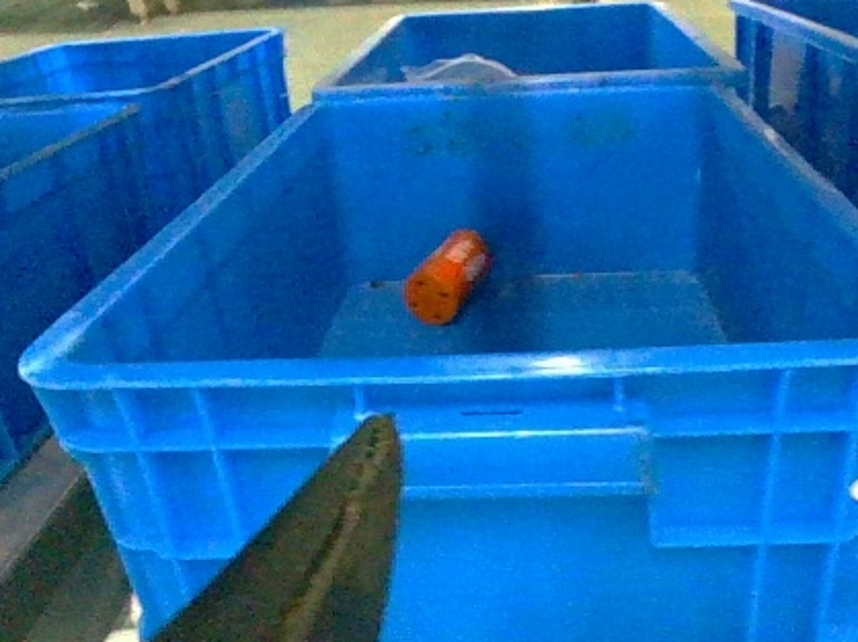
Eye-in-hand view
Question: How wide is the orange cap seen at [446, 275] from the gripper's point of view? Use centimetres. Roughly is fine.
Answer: 4 centimetres

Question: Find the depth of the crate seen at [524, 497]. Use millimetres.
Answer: 281 millimetres

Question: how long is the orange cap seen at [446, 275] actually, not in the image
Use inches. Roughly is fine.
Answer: 3 inches

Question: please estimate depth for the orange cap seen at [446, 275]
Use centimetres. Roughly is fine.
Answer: 60 centimetres

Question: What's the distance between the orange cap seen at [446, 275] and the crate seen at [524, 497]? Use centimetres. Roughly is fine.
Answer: 34 centimetres

